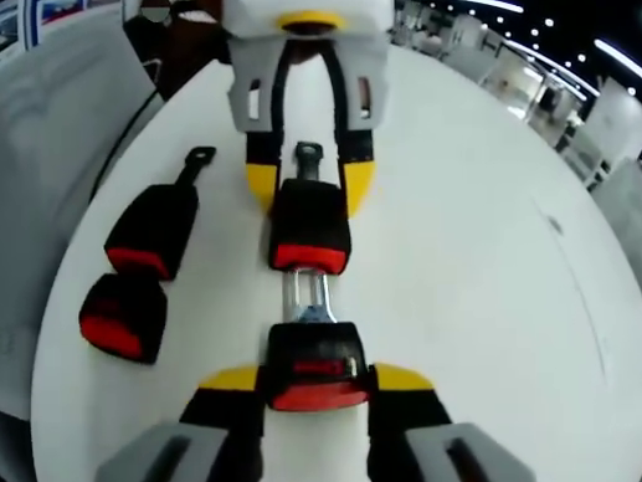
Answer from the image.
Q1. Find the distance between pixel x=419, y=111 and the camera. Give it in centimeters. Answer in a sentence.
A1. The range from the camera to pixel x=419, y=111 is 43.8 cm.

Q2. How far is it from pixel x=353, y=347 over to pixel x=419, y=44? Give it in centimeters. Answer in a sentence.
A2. The direct distance between pixel x=353, y=347 and pixel x=419, y=44 works out to 557.8 cm.

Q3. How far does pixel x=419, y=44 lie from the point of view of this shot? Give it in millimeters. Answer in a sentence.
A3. The camera is separated from pixel x=419, y=44 by 3722 mm.

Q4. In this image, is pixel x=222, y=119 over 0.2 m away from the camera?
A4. yes

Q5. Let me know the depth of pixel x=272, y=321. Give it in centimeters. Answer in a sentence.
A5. In this image, the depth of pixel x=272, y=321 is roughly 15.1 cm.

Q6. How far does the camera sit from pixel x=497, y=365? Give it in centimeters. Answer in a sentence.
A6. Relative to the camera, pixel x=497, y=365 sits at a depth of 15.3 cm.

